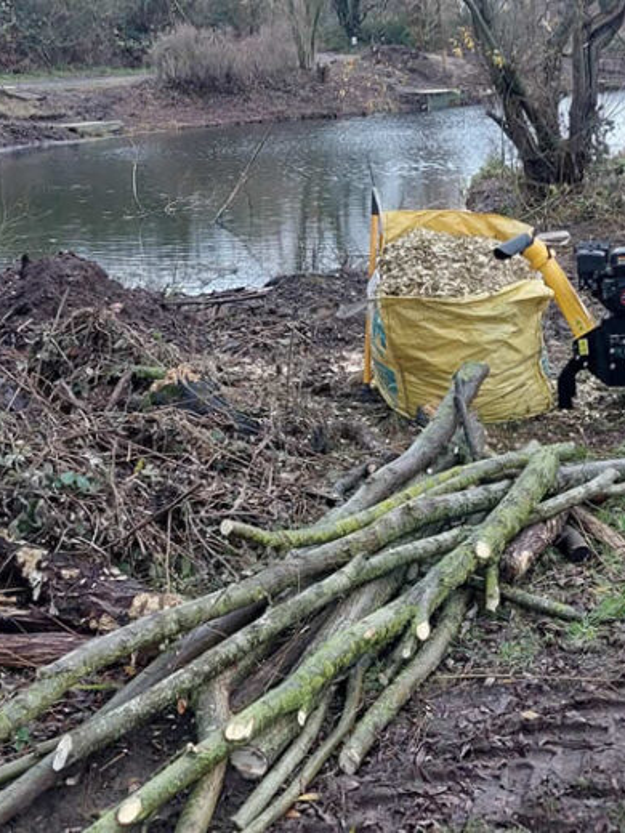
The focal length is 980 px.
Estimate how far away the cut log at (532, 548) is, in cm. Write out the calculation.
Endpoints: (562, 513), (502, 580)
Physical size: about 36.2 cm
Apparent size = sqrt((562 - 502)^2 + (580 - 513)^2) = 90 px
Distance = focal length * physical size / apparent size = 980 * 36.2 / 90 = 394.2 cm
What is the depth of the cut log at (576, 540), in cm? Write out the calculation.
Endpoints: (564, 525), (591, 559)
Physical size: about 18.3 cm
Apparent size = sqrt((591 - 564)^2 + (559 - 525)^2) = 43 px
Distance = focal length * physical size / apparent size = 980 * 18.3 / 43 = 417.1 cm
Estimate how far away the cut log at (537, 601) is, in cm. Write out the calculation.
Endpoints: (500, 591), (584, 619)
Physical size: about 33.7 cm
Apparent size = sqrt((584 - 500)^2 + (619 - 591)^2) = 89 px
Distance = focal length * physical size / apparent size = 980 * 33.7 / 89 = 371.1 cm
